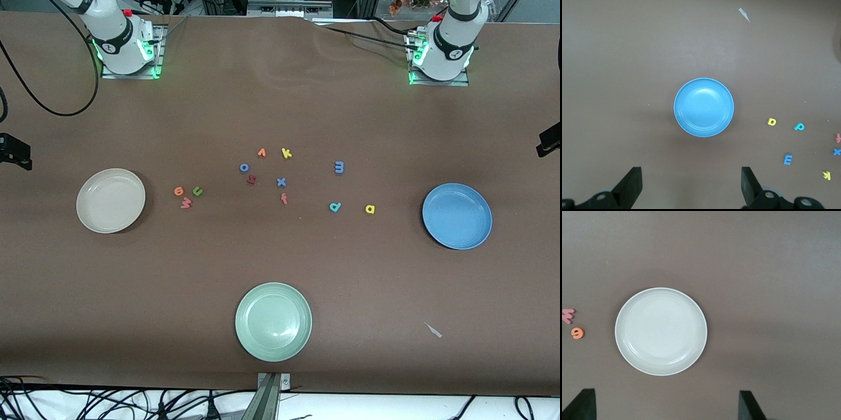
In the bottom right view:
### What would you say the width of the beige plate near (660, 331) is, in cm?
20.0 cm.

